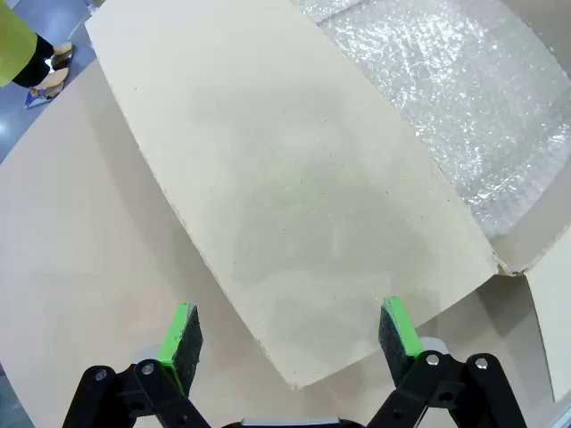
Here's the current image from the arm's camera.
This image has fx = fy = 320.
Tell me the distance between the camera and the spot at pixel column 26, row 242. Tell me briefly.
Maybe 276 millimeters.
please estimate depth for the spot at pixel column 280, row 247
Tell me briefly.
About 158 millimeters.
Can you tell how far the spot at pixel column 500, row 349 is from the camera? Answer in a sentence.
It's roughly 212 millimeters from the lens.
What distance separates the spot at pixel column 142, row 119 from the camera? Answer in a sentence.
I'd estimate 181 millimeters.
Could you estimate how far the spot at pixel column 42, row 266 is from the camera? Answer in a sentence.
Its depth is about 270 millimeters.
